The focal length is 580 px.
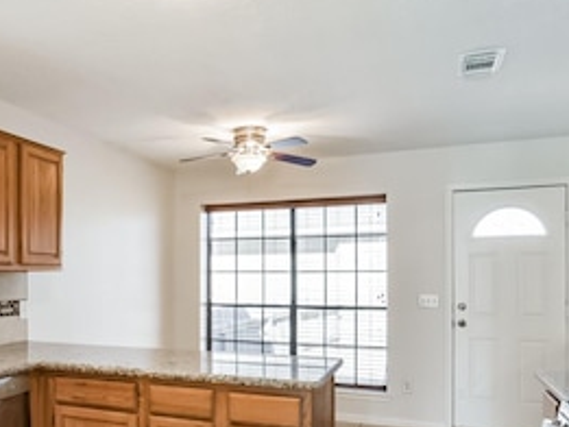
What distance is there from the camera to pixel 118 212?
4.88 meters

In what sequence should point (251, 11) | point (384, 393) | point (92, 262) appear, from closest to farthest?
1. point (251, 11)
2. point (92, 262)
3. point (384, 393)

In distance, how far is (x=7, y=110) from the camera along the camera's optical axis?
359cm

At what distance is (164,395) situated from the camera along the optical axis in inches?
101

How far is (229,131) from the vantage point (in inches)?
178

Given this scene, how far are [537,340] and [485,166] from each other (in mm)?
1470

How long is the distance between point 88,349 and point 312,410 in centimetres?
148

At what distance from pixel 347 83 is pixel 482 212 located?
89.2 inches

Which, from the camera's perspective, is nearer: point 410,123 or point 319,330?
point 410,123

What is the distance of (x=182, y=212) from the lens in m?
5.91

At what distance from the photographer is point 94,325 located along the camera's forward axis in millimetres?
4398

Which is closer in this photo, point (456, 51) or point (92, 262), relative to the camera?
point (456, 51)

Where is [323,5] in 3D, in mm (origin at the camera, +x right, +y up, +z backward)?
(123, 846, -2607)

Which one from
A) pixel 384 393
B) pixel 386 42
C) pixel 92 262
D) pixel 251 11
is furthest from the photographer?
pixel 384 393

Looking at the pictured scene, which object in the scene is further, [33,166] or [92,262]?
[92,262]

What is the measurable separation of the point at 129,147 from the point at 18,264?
6.49 ft

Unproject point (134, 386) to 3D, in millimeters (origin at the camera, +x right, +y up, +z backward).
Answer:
(-718, -825, -2599)

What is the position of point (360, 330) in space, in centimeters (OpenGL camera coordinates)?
(64, -110, -557)

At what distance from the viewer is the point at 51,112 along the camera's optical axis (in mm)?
3824

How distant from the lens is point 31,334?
3.62 m

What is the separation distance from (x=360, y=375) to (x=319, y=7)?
12.4 feet

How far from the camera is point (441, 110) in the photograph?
14.0 feet

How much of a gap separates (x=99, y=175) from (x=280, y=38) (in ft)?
7.59
